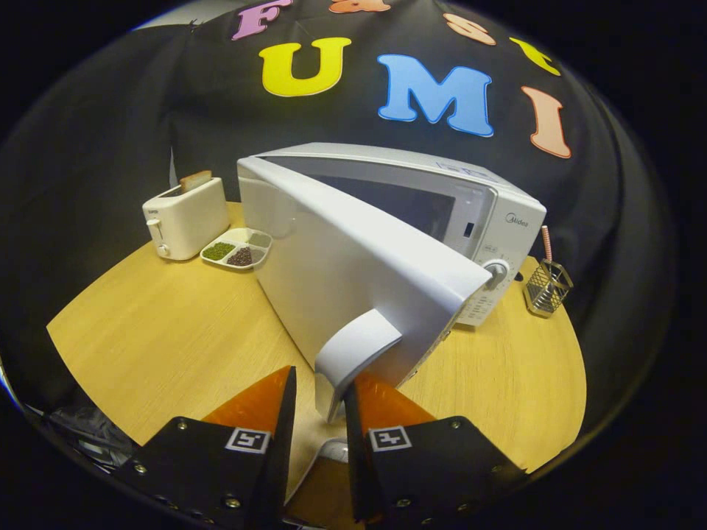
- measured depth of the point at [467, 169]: 30.6 cm
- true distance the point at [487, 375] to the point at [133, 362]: 53.4 cm
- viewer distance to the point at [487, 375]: 27.2 cm
